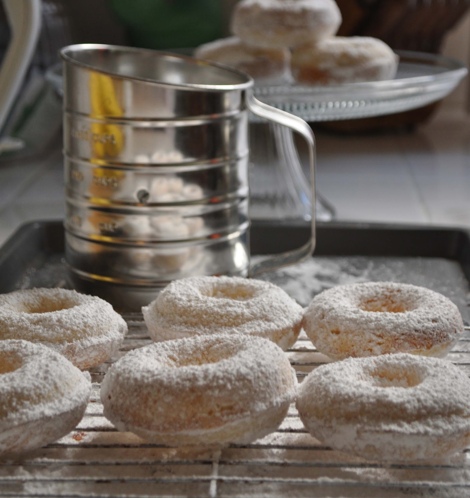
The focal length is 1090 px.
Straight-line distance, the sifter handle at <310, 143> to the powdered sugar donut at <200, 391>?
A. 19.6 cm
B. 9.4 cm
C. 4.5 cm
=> A.
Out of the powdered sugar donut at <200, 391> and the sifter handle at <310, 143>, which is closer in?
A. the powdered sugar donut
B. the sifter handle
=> A.
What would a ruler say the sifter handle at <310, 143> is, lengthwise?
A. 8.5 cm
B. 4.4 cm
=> A.
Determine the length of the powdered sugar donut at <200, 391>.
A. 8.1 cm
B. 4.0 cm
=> A.
